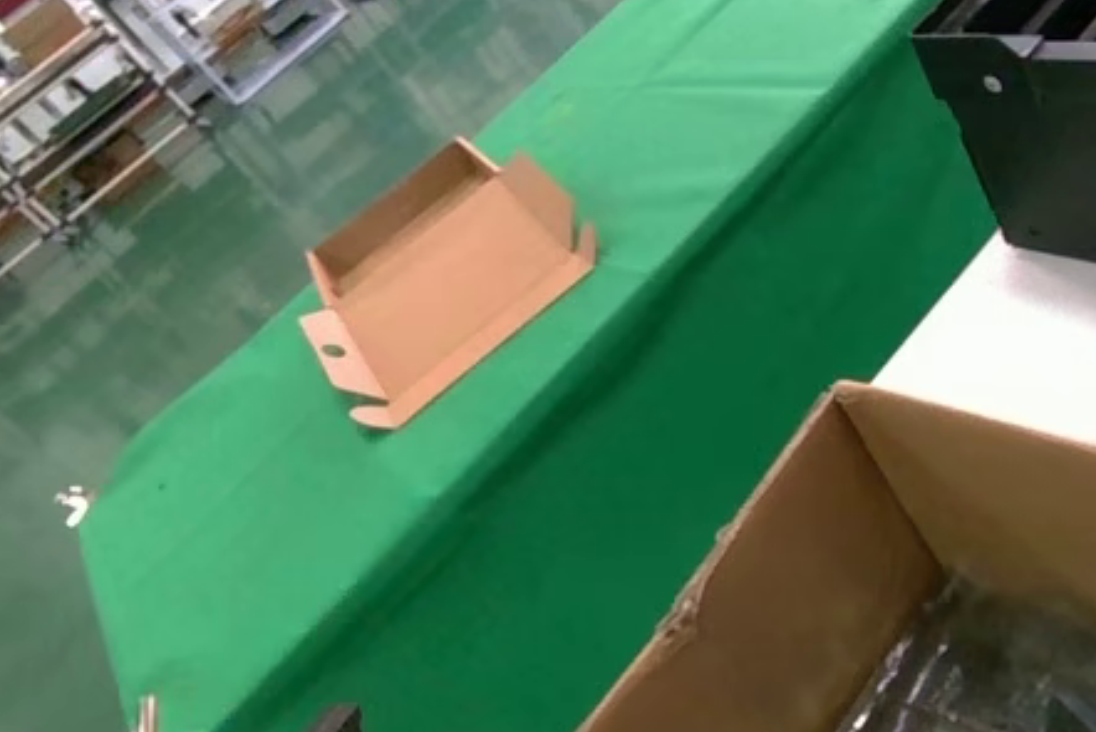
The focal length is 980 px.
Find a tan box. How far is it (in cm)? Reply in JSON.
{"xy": [462, 251], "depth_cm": 104.5}
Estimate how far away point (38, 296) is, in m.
5.652
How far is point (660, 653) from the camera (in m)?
0.348
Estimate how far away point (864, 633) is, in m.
0.427
